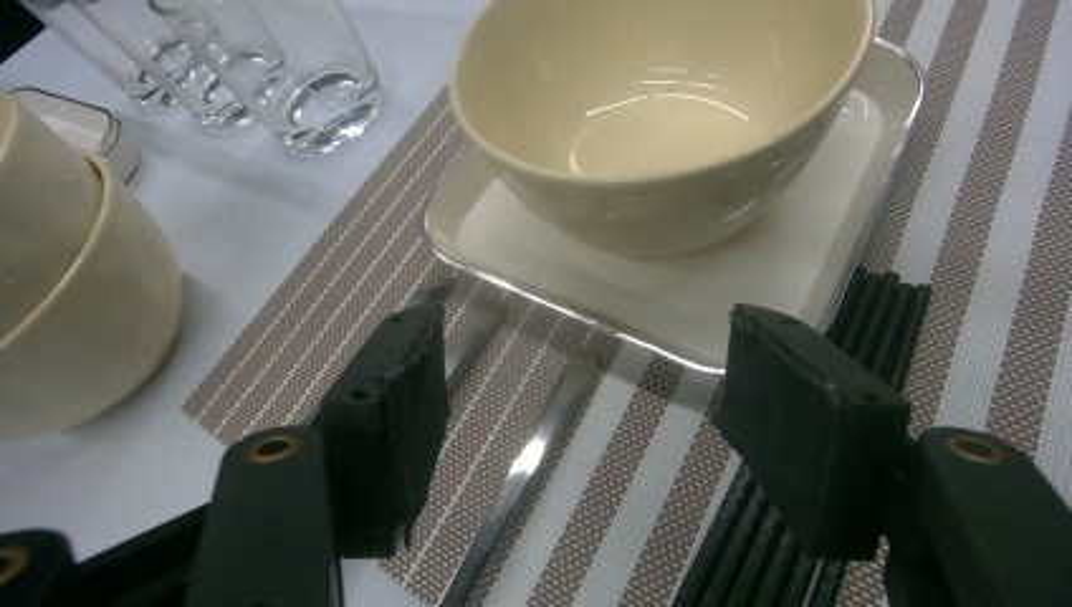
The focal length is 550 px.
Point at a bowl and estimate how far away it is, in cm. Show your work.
Location: (92, 342)
Edge pixels: (45, 434), (147, 213)
Size in pixels = √((147 − 45)² + (434 − 213)²) = 243 px
Actual size ≈ 9.1 cm
Distance = focal length × actual size / size in pixels = 550 × 9.1 / 243 = 20.6 cm
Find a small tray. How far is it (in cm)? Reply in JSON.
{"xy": [661, 299], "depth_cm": 19.1}
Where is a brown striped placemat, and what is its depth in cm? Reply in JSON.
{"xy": [972, 228], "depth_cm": 17.8}
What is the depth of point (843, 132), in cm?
20.6
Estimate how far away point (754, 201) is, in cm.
15.4
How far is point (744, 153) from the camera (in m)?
0.129
